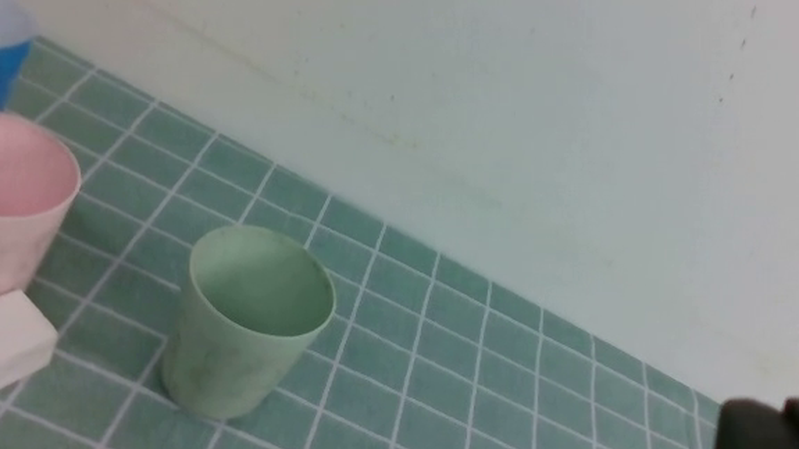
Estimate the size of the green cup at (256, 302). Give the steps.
Actual span ≈ 10.6 cm
Edges: (225, 419), (276, 232)
Span in the image = √((276 − 225)² + (419 − 232)²) = 194 px
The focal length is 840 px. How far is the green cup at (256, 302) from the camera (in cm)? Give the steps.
Depth = focal length × actual span ÷ span in the image = 840 × 10.6 ÷ 194 = 45.9 cm
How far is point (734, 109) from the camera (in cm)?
59.6
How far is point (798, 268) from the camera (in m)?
0.658
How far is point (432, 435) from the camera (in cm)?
54.2
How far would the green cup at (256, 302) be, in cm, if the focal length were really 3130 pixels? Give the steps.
Depth = focal length × actual span ÷ span in the image = 3130 × 10.6 ÷ 194 = 171.0 cm
